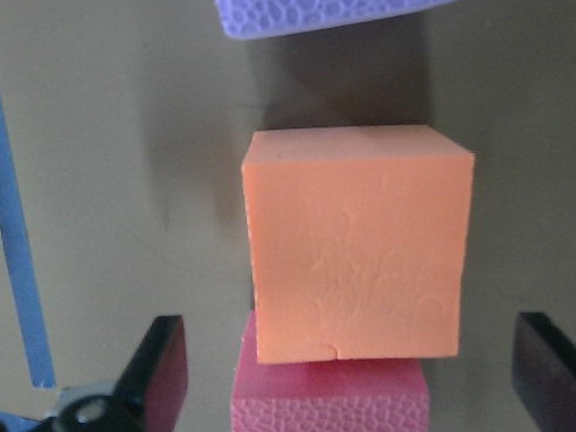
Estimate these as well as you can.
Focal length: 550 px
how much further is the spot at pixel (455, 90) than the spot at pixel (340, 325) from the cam 3.5 cm
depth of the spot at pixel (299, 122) 19.7 cm
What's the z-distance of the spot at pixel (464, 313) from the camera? 21.9 cm
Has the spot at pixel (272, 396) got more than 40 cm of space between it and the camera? no
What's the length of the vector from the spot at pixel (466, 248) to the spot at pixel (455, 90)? 6.1 cm
